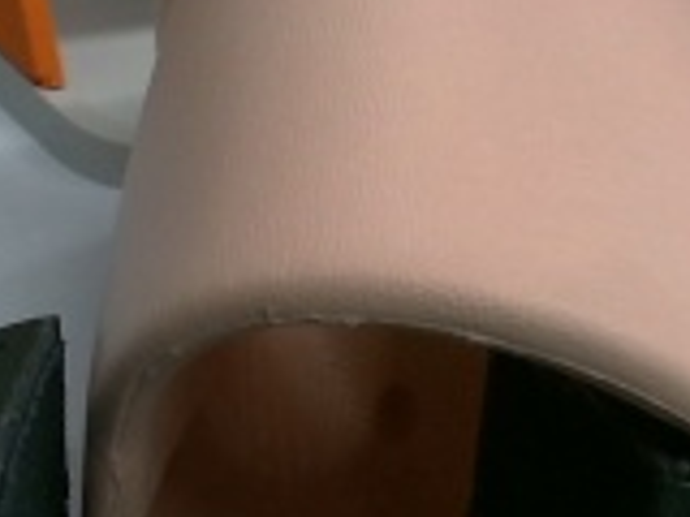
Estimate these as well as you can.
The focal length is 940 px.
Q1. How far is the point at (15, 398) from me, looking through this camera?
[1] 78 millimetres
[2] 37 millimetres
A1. 1

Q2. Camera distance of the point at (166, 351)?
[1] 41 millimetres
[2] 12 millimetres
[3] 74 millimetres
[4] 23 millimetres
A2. 3

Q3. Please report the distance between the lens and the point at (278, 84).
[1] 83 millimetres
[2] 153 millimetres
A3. 1

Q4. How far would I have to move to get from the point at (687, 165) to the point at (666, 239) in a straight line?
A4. 9 millimetres

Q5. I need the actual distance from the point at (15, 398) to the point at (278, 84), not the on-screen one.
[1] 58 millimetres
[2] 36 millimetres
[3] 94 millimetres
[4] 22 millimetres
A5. 2

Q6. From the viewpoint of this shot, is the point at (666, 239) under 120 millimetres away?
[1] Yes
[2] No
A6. 1

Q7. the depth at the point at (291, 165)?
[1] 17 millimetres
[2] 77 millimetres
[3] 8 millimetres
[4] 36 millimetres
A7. 2

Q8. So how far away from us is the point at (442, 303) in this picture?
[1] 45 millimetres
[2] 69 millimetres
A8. 2

